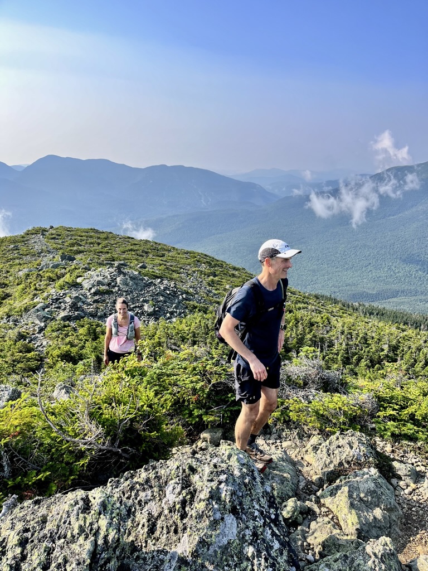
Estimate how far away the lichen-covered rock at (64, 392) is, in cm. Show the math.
Opposite edges: (65, 384), (59, 400)
True span ≈ 28.9 cm
Span in the image = √((65 − 59)² + (400 − 384)²) = 17 px
Focal length ≈ 330 px
Depth = focal length × true span / span in the image = 330 × 28.9 / 17 = 561.0 cm
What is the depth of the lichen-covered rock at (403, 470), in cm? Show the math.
Opposite edges: (394, 468), (418, 474)
True span ≈ 28.8 cm
Span in the image = √((418 − 394)² + (474 − 468)²) = 25 px
Depth = focal length × true span / span in the image = 330 × 28.8 / 25 = 380.2 cm
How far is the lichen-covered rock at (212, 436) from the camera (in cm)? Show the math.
Opposite edges: (200, 436), (223, 436)
True span ≈ 31.2 cm
Span in the image = 223 − 200 = 23 px
Depth = focal length × true span / span in the image = 330 × 31.2 / 23 = 447.7 cm
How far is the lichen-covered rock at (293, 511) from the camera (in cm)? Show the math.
Opposite edges: (295, 497), (295, 525)
True span ≈ 26.1 cm
Span in the image = 525 − 497 = 28 px
Depth = focal length × true span / span in the image = 330 × 26.1 / 28 = 307.6 cm
